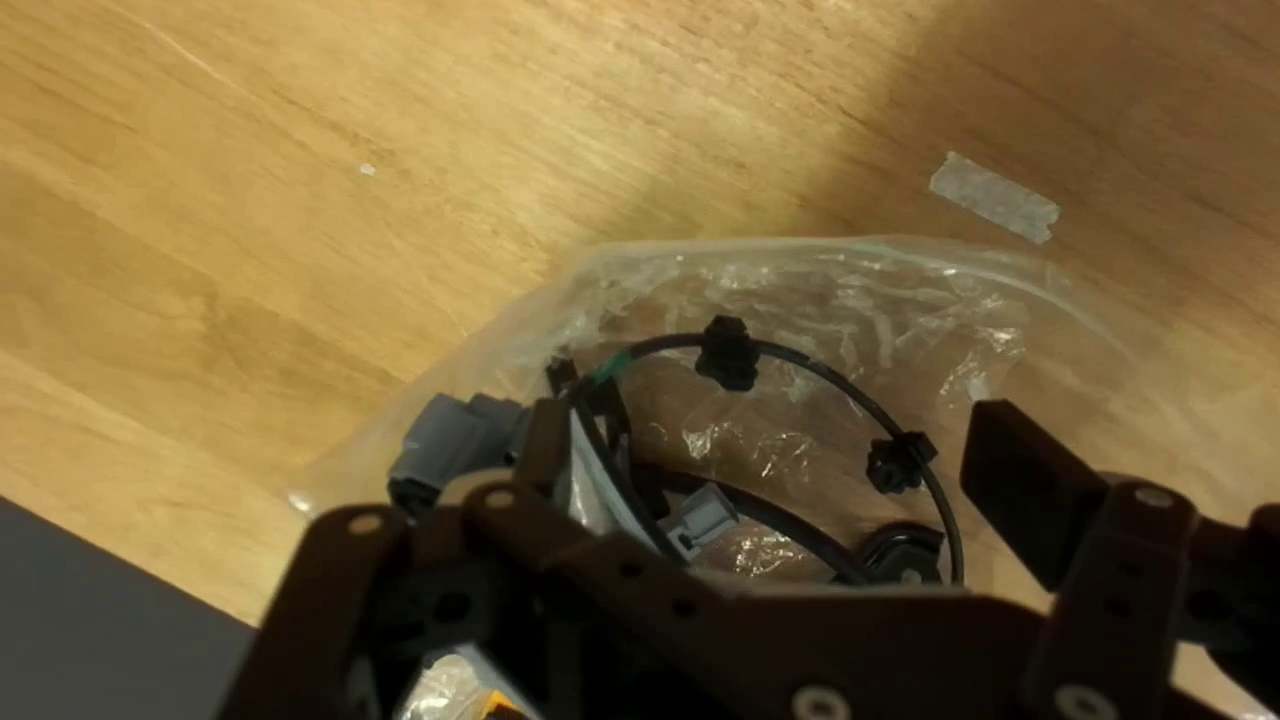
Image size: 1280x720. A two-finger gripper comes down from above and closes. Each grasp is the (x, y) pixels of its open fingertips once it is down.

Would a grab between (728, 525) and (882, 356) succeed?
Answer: No

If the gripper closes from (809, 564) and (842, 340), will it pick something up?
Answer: Yes

